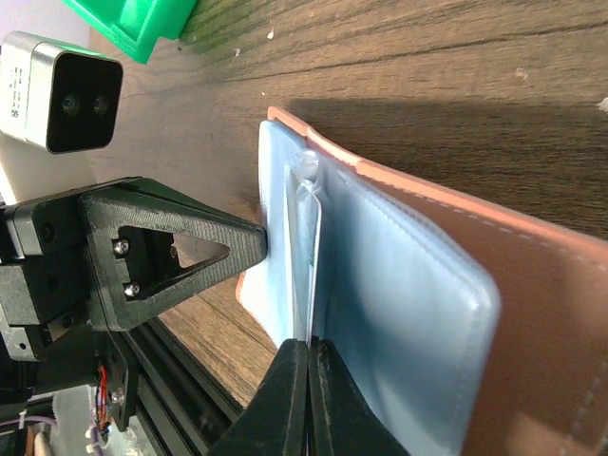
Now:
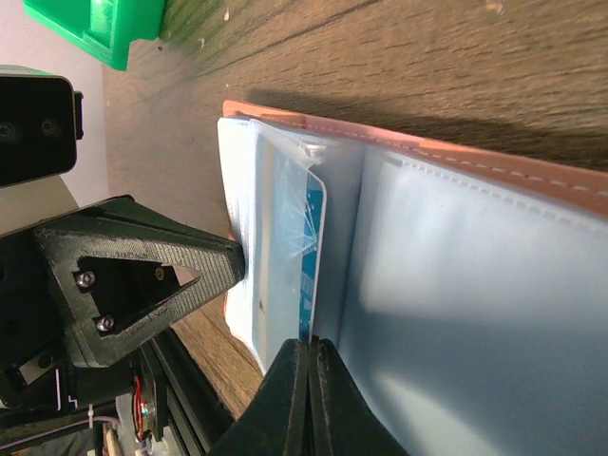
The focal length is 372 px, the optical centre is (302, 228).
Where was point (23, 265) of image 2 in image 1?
[71, 230]
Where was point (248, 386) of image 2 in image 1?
[252, 362]
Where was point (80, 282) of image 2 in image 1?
[117, 249]
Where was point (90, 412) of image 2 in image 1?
[23, 411]
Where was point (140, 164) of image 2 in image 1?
[132, 154]
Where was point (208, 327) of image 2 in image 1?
[208, 311]
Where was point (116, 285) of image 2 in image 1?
[146, 259]
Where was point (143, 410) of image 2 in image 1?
[108, 400]
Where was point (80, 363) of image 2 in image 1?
[100, 326]
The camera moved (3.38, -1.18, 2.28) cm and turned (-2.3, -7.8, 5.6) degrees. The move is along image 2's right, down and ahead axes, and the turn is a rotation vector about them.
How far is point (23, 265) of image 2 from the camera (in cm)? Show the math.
Match in image 1: (71, 230)
Lens distortion: small
Without the rotation = (71, 230) rotated by (2.3, 7.8, -5.6) degrees = (137, 234)
Parallax in x = 137 - 23 = 114 px
Pixels from centre = 137 - 302 = -165 px
Depth = (focal length * move right - pixels from centre * move ahead) / parallax = (372 * 3.38 - (-165) * 2.28) / 114 = (1257.36 - (-376.2)) / 114 = 1633.56 / 114 = 14.3 cm
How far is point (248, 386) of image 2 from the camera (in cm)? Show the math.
Match in image 1: (252, 362)
Lens distortion: small
Without the rotation = (252, 362) rotated by (2.3, 7.8, -5.6) degrees = (315, 346)
Parallax in x = 315 - 248 = 67 px
Pixels from centre = 315 - 302 = 13 px
Depth = (focal length * move right - pixels from centre * move ahead) / parallax = (372 * 3.38 - 13 * 2.28) / 67 = (1257.36 - 29.64) / 67 = 1227.72 / 67 = 18.3 cm
